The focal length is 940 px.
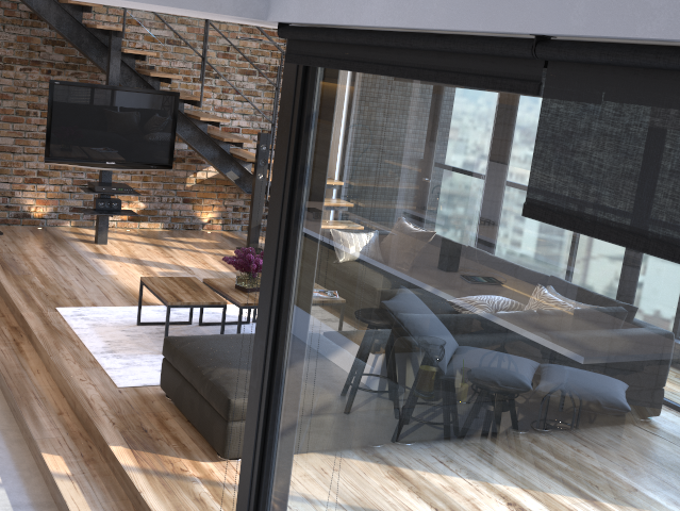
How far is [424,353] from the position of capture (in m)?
2.47

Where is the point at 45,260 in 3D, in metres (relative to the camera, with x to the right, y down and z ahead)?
(-2.55, 0.04, 8.13)

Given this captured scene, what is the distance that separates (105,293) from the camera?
732 centimetres

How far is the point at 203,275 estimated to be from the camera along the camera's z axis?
8310 millimetres

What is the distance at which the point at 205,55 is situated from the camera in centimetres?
886

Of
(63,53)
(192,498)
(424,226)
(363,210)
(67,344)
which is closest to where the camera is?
(424,226)

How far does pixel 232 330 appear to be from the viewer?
674cm

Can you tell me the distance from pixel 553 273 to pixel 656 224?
395 millimetres

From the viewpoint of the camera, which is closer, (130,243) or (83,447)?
(83,447)

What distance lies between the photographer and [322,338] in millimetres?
2963

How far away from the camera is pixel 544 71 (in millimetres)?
2081

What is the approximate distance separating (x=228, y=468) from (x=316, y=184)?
2002mm

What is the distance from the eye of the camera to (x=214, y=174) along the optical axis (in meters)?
10.3

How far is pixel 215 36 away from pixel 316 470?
21.7 ft

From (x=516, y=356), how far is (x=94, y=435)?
10.6 ft

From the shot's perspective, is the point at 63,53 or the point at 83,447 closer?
the point at 83,447

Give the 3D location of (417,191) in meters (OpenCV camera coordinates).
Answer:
(0.21, -0.17, 2.51)

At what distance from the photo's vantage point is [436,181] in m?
2.43

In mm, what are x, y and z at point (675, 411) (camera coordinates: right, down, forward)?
(623, 290, 1761)

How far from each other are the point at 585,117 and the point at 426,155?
693 mm

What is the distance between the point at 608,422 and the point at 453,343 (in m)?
0.53

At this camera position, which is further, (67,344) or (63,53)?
(63,53)

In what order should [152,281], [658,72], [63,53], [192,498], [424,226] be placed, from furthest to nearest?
[63,53] → [152,281] → [192,498] → [424,226] → [658,72]
